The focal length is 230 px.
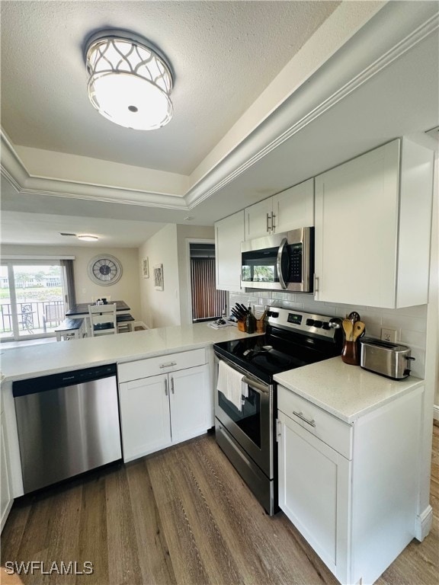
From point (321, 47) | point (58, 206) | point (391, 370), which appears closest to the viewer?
point (321, 47)

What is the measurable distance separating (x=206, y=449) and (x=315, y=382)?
137cm

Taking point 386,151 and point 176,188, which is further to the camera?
point 176,188

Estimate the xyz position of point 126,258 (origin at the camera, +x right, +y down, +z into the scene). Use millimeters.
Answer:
(-2967, -1087, 7504)

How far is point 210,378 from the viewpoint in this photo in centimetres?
219

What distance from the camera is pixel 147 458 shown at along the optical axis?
2018mm

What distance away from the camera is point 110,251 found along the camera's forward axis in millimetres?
7309

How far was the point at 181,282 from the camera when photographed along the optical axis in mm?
3928

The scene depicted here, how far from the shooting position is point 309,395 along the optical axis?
1.17 metres

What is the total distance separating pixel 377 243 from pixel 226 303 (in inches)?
90.7

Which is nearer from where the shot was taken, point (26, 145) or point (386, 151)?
point (386, 151)

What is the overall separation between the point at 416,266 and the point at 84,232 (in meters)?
5.46

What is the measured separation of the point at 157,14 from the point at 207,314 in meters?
4.17

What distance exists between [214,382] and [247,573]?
1161 millimetres

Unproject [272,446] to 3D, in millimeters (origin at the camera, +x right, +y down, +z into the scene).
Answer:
(326, 949, 1439)

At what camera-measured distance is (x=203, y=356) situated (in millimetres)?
2133

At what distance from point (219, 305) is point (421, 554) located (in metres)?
3.94

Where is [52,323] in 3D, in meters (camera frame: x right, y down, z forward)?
(-4.93, 0.91, 6.89)

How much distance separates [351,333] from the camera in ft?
4.90

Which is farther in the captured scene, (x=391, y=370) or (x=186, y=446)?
(x=186, y=446)

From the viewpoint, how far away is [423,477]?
1.36 metres

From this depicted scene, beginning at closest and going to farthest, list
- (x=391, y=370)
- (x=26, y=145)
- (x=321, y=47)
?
(x=321, y=47) → (x=391, y=370) → (x=26, y=145)

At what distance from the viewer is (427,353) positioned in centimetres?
130
